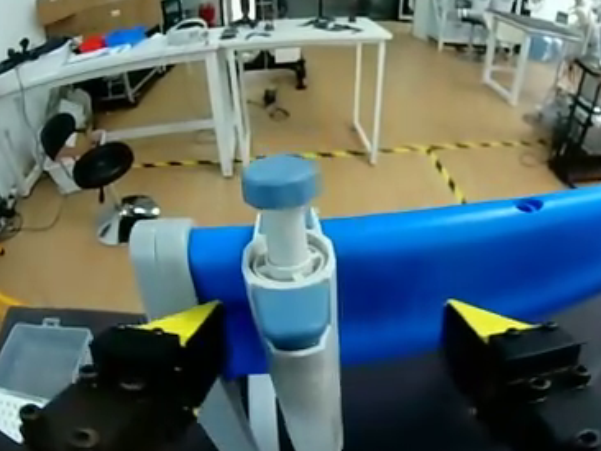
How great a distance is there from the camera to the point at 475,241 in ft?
0.402

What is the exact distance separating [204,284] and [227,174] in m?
1.842

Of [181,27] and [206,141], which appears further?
[206,141]

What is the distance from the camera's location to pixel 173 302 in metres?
0.115

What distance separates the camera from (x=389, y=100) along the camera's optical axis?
2531 mm

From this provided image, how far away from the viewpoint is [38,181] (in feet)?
6.451

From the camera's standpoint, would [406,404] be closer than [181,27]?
Yes

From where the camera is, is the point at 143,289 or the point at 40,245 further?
the point at 40,245

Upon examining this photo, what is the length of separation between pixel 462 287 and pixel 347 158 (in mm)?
1905

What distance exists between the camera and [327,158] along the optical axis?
1.989 meters

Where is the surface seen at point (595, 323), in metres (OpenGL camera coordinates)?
(0.380, -0.150, -0.326)

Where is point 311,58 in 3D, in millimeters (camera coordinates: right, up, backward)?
(92, 1752, -3366)

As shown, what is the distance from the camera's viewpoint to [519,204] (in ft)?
0.407

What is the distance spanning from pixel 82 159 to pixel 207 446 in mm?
1567

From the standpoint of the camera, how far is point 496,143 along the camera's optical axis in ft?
6.688

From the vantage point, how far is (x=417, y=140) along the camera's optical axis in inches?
82.45

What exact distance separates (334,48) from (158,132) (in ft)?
8.399
